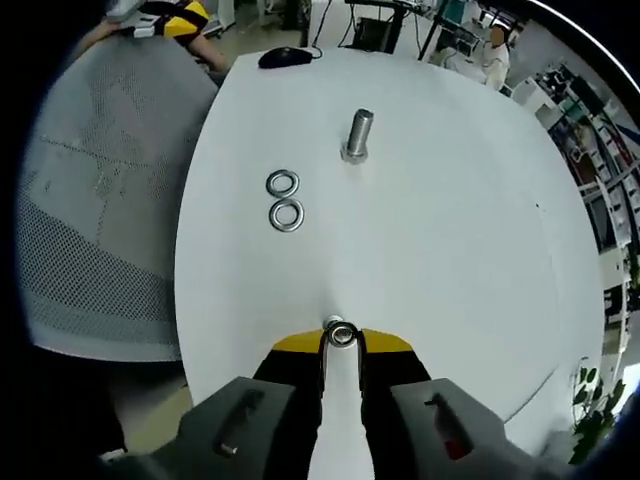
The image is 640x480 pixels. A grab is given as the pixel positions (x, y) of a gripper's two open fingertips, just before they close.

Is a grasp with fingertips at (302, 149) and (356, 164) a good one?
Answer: No

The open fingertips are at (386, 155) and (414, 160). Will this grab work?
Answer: No

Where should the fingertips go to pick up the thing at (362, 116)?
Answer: [[345, 131], [373, 136]]

